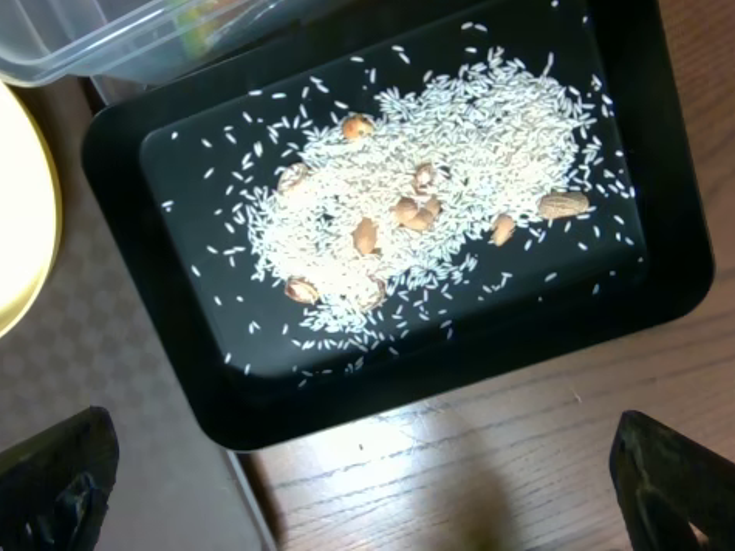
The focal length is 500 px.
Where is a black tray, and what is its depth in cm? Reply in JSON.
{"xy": [147, 155], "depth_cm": 27.5}
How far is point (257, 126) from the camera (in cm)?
27.0
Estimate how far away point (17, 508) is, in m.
0.07
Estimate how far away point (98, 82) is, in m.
0.26
